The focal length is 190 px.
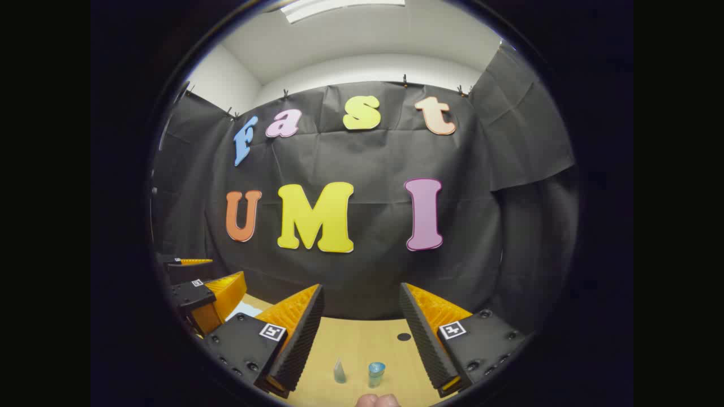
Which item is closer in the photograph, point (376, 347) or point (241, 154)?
point (376, 347)

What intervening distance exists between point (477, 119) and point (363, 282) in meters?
1.056

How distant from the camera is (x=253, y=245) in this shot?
0.737m

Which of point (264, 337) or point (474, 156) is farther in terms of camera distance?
point (474, 156)

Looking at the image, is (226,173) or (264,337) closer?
(264,337)

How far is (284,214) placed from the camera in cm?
72.9

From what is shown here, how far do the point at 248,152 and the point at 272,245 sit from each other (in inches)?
20.42

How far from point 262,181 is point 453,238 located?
864 millimetres

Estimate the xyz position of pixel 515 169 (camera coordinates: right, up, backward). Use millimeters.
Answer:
(703, 264, -593)

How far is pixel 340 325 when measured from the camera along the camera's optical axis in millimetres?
684

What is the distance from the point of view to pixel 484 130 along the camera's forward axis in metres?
0.699

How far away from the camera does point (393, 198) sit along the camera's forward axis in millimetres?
687

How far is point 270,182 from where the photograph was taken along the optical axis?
0.742 metres

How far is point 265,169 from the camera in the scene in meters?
0.739

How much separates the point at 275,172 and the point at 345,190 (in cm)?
34.3

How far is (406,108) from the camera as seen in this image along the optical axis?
702mm

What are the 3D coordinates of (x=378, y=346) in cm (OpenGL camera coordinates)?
(6.5, -52.8, -53.1)
